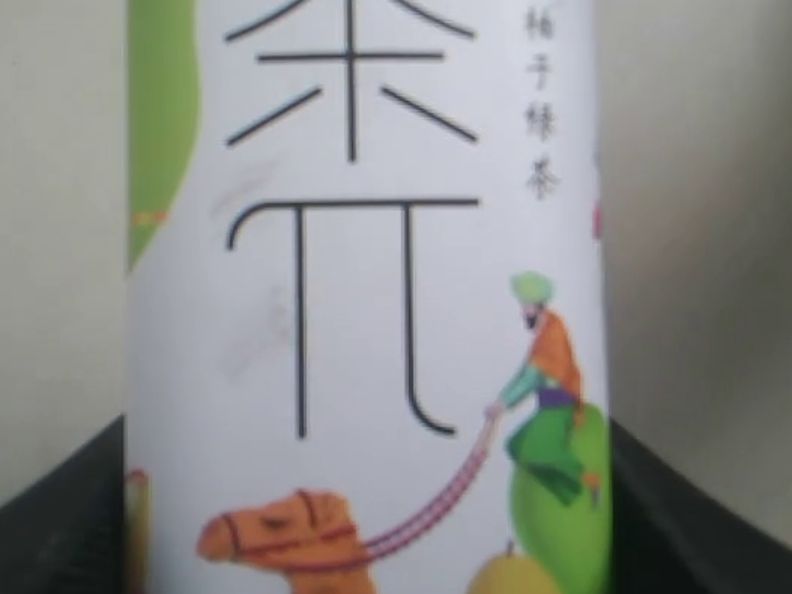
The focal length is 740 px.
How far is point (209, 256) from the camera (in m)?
0.081
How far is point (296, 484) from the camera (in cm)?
7.8
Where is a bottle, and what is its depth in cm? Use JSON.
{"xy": [367, 433], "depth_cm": 7.8}
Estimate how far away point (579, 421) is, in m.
0.084
